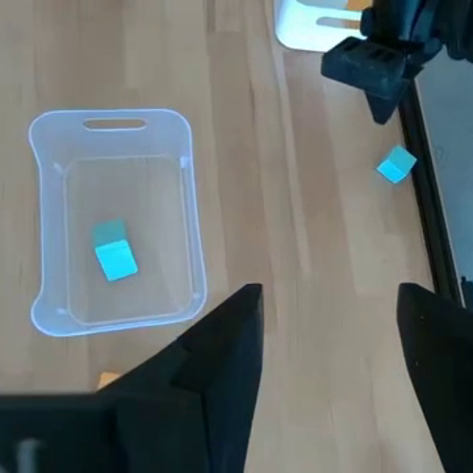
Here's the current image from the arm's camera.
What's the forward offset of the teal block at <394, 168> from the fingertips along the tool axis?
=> Approx. 41.9 centimeters
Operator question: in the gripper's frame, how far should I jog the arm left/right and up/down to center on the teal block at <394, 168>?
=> Right: 12.3 centimeters, down: 5.3 centimeters
